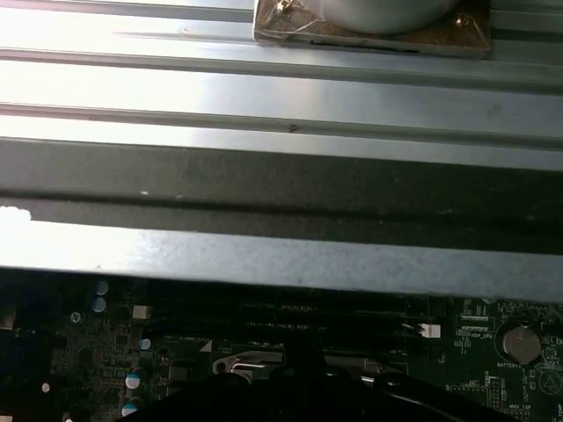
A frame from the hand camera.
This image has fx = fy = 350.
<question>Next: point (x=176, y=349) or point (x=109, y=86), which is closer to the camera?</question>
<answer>point (x=176, y=349)</answer>
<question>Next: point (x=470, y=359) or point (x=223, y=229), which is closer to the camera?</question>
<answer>point (x=223, y=229)</answer>
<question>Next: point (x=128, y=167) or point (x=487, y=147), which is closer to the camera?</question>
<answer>point (x=128, y=167)</answer>
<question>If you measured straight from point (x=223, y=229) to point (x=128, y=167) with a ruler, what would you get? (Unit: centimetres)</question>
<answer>approximately 1.6 cm</answer>
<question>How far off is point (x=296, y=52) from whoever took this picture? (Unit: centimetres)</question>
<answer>approximately 24.0 cm</answer>
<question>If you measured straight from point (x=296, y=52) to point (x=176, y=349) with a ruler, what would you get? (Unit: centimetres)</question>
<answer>approximately 20.4 cm</answer>
